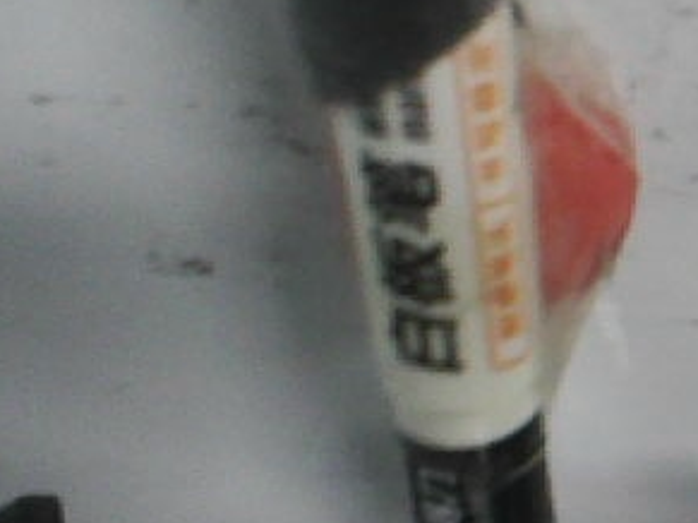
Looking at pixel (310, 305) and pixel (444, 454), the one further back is pixel (310, 305).
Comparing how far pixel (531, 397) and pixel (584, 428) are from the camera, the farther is pixel (584, 428).
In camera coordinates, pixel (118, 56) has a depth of 12.0 cm.
